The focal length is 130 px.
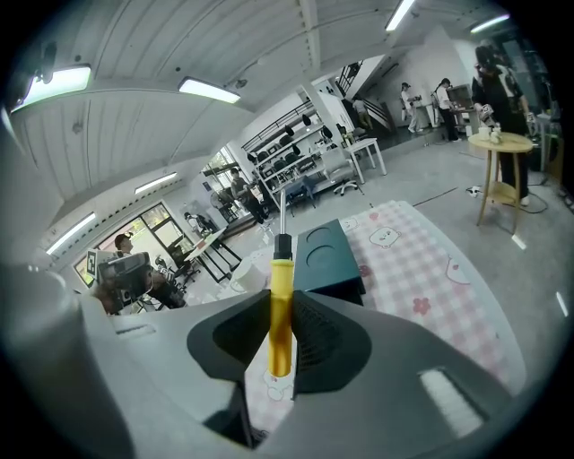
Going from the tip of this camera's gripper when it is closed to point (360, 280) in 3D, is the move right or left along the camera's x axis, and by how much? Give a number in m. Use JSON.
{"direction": "right", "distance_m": 0.156}

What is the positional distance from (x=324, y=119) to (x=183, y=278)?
567.3 cm

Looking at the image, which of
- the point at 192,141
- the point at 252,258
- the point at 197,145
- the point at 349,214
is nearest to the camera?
the point at 252,258

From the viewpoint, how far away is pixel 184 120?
1.75 meters

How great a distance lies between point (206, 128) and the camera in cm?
249.2

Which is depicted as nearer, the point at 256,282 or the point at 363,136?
the point at 256,282

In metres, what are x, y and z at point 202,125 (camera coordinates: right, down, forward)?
(-1.706, -2.146, 2.239)

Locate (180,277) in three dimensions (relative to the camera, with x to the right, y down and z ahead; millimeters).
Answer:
(-3196, 1622, 3527)

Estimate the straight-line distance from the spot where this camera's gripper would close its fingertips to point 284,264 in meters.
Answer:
0.02

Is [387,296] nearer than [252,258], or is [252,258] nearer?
[387,296]

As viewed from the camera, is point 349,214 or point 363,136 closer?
point 349,214

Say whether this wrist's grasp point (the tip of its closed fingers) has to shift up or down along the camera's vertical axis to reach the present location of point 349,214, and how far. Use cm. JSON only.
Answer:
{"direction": "up", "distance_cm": 22.0}

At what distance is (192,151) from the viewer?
3.02m

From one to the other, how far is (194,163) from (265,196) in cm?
263.1

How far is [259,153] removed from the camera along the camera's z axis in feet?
9.91

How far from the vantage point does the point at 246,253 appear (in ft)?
9.35

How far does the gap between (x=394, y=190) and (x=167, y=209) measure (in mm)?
6209

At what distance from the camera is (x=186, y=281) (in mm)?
3343

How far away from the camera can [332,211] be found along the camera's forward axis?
2.26m

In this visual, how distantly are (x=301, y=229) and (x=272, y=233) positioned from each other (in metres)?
0.81

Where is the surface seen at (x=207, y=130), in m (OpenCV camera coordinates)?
(-1.778, -2.269, 2.589)

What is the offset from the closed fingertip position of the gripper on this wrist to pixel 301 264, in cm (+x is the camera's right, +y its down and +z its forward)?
(5.7, 4.8, 24.2)

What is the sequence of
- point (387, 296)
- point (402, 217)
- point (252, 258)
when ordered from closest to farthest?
point (387, 296), point (402, 217), point (252, 258)

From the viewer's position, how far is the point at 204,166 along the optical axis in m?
3.96

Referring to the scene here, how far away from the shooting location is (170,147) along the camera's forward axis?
216.6cm

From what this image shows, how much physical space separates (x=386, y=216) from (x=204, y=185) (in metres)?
6.09

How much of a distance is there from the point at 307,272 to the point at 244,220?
4.43 m
